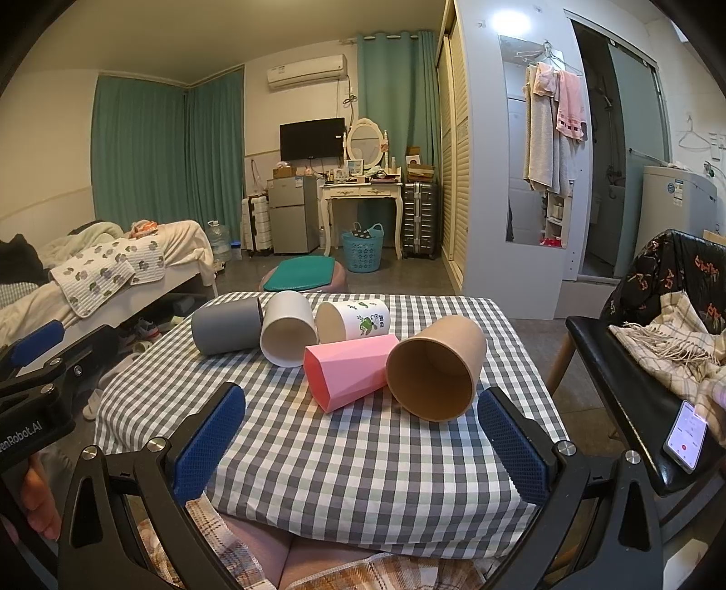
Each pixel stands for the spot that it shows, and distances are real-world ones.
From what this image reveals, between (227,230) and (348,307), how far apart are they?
3.18 meters

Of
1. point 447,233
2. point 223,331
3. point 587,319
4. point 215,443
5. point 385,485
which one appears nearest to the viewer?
point 215,443

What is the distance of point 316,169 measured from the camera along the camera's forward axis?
2764mm

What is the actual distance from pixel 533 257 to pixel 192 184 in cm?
399.4

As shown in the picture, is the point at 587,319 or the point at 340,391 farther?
the point at 587,319

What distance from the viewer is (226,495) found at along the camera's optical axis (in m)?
0.18

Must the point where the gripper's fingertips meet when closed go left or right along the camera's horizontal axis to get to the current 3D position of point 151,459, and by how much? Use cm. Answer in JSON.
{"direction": "left", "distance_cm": 6.1}

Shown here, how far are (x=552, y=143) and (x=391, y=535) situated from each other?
1.56 metres

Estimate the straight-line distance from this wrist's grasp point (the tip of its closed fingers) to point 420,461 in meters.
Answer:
0.13

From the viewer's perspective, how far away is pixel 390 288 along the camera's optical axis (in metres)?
1.96

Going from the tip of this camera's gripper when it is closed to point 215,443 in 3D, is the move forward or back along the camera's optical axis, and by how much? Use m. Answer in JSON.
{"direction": "back", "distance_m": 0.051}

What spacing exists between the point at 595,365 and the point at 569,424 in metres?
0.58

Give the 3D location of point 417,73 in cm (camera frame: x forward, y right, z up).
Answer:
(211.8, 56.3, 240.4)

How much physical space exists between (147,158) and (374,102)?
8.908ft

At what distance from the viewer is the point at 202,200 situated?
3.21 metres

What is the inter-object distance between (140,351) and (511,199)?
6.999 feet

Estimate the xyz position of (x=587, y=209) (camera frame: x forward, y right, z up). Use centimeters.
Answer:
(112.9, 126.3, 53.8)

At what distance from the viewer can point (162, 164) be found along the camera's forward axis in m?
2.52

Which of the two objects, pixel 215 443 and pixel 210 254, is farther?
pixel 210 254

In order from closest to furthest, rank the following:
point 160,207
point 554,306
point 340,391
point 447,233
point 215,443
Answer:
point 215,443
point 340,391
point 554,306
point 447,233
point 160,207

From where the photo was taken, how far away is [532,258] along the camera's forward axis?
4.269ft

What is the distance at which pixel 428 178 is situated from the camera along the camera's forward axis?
229.6 cm

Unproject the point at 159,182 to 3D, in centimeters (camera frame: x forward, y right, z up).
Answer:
(256.7, -253.3, 153.5)

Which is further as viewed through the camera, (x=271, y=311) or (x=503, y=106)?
(x=503, y=106)

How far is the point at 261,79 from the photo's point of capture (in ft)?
7.83

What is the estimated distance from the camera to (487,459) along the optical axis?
0.20 metres

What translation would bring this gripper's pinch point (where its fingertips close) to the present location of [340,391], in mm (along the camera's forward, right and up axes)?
(120, -22, -42)
